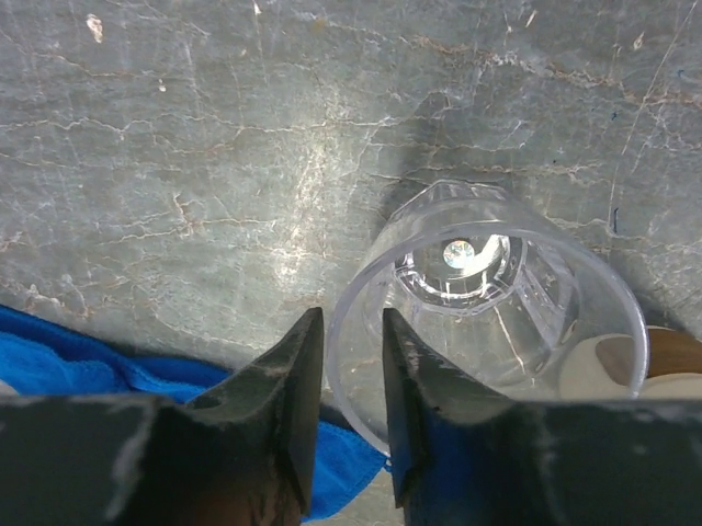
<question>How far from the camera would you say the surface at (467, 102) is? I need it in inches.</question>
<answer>6.7in.</answer>
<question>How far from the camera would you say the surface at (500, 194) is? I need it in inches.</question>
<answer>7.2in.</answer>
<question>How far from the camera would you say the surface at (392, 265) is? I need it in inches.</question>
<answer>7.9in.</answer>
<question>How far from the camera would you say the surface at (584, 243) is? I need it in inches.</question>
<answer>7.3in.</answer>
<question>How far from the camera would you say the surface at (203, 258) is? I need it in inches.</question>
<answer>8.4in.</answer>
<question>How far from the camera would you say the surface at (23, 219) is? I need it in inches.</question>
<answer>8.7in.</answer>
